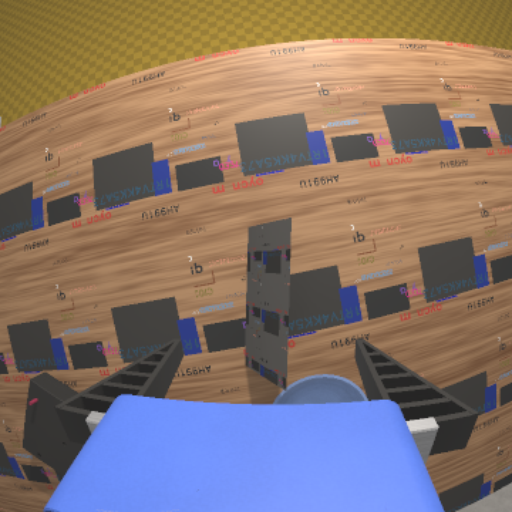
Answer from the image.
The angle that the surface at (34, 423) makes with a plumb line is 90 deg.
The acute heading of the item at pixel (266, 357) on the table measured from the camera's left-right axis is 88 deg.
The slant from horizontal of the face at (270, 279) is 62 deg.
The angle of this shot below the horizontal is 87 deg.
